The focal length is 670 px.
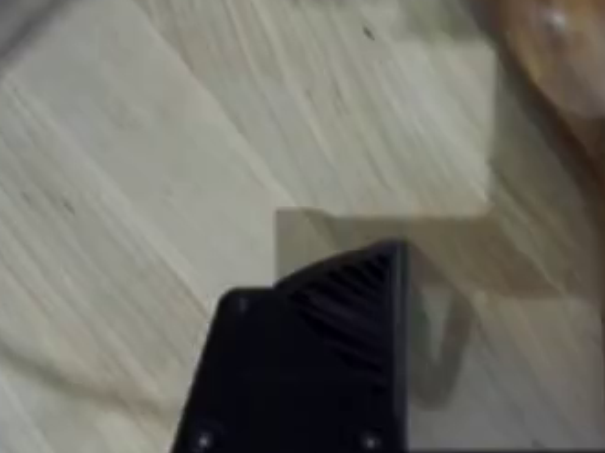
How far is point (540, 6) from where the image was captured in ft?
0.561

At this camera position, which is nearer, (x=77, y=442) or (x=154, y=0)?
(x=154, y=0)

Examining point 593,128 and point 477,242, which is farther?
point 477,242

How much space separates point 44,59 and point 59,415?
0.382ft

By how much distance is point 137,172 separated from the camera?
216 millimetres

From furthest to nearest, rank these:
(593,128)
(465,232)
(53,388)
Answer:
(53,388) → (465,232) → (593,128)

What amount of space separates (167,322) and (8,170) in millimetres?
67

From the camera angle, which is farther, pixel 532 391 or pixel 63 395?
pixel 63 395

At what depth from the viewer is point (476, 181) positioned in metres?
0.200

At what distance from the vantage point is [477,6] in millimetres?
189

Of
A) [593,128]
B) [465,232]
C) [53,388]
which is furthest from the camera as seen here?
[53,388]

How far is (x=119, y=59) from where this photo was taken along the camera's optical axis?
209mm

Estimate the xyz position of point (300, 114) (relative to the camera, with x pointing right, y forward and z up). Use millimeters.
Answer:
(0, 204, 34)

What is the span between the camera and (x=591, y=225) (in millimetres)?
197

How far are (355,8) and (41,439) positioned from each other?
17.7 cm

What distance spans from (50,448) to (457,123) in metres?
0.175

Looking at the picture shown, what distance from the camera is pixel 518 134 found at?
0.195 m

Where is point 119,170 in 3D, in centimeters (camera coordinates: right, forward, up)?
(-5.5, 21.7, 1.7)

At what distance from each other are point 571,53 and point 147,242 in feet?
0.460

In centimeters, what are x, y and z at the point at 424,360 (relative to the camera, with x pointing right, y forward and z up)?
(4.0, 21.5, -4.4)

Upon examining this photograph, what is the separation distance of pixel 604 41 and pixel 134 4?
135 mm

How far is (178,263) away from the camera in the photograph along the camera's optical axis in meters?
0.221

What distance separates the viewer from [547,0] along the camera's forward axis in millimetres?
170
